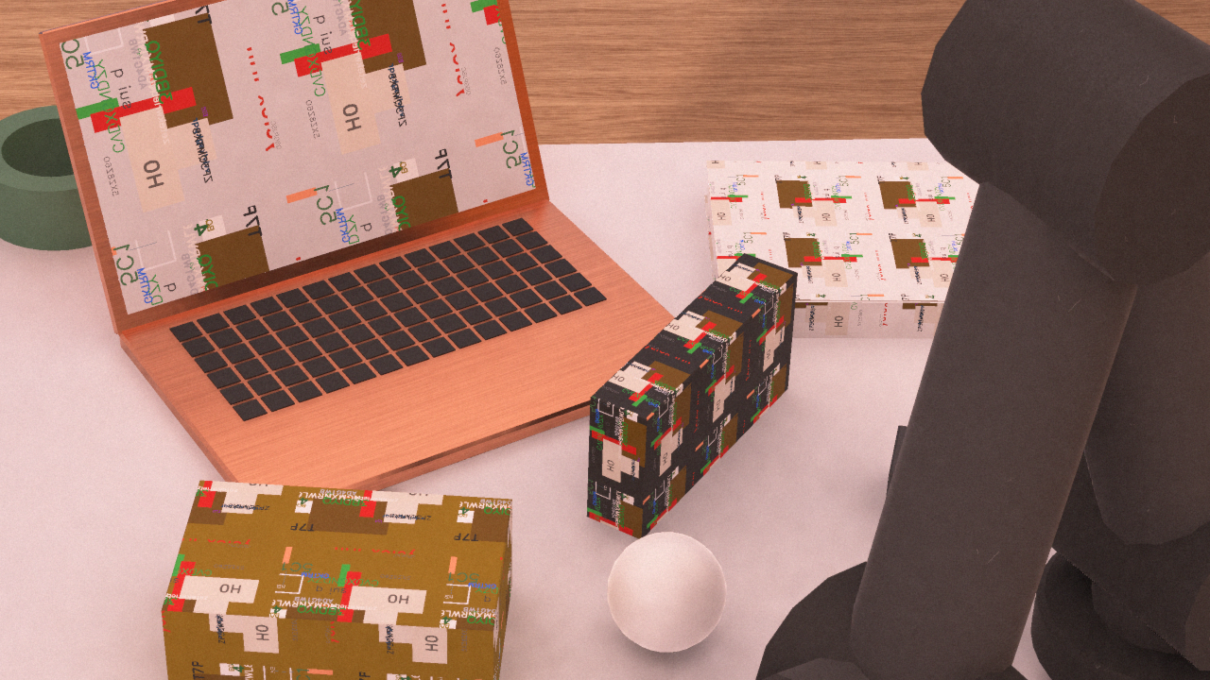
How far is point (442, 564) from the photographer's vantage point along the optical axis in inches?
55.85

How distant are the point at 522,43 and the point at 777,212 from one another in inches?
76.00

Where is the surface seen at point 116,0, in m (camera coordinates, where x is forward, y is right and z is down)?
(3.735, -0.700, -0.487)

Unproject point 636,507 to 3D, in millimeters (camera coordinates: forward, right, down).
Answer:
(1529, 19, 98)

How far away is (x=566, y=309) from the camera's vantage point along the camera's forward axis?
1.708m

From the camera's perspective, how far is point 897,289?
170.7cm

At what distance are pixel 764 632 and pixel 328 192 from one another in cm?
45.8

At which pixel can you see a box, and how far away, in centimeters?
[689,395], 153.0 centimeters

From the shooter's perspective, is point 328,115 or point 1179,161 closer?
point 1179,161

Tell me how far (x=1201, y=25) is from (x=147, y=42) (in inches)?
94.89

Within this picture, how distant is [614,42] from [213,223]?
2025mm

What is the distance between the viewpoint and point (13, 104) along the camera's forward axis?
3.497m

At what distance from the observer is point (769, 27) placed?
372.1cm

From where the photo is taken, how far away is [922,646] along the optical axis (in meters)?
1.278

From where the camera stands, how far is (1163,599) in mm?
1370

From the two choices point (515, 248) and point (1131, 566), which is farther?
point (515, 248)

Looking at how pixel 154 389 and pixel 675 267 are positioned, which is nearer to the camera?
pixel 154 389

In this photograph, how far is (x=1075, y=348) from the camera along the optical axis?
120.3 centimetres
